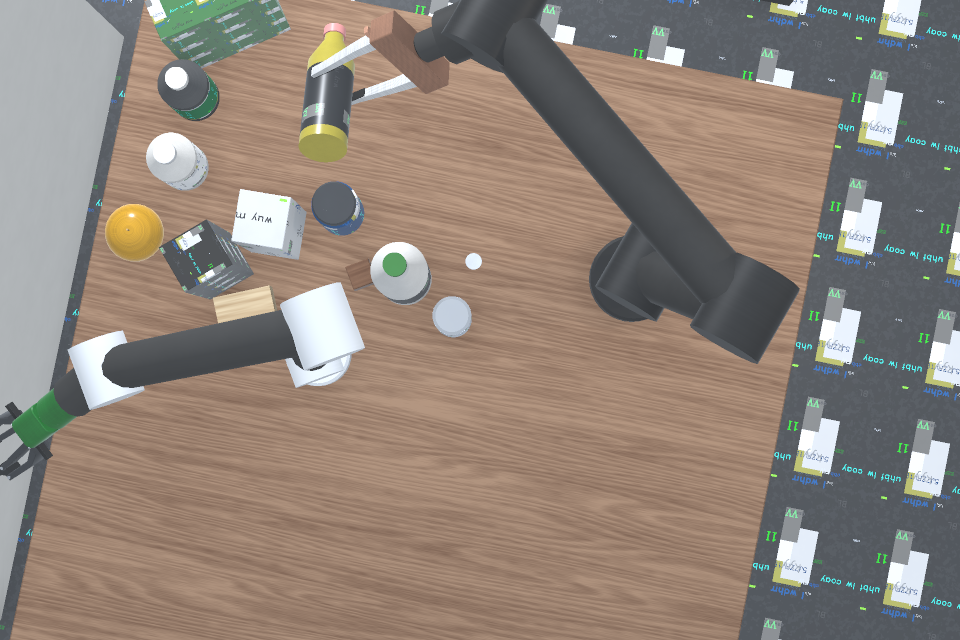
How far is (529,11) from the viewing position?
1911 millimetres

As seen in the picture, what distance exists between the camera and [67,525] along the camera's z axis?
2253 mm

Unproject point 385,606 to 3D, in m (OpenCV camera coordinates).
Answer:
(-0.136, 0.412, 2.250)

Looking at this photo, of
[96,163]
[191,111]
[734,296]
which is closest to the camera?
[734,296]

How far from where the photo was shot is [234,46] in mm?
2237

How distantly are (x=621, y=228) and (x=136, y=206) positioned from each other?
694 mm

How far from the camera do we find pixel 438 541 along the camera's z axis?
2253mm

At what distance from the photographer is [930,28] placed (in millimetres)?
3051

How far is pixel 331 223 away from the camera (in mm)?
2132

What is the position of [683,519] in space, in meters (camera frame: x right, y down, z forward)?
(0.293, 0.288, 2.255)

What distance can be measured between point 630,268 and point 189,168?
62.6cm

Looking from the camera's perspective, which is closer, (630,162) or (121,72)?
(630,162)

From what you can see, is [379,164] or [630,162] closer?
[630,162]

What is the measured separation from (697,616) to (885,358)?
97.6 centimetres

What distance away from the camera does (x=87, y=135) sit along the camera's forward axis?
2.932m

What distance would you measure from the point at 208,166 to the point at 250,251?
141 millimetres

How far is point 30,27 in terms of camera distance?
8.156ft
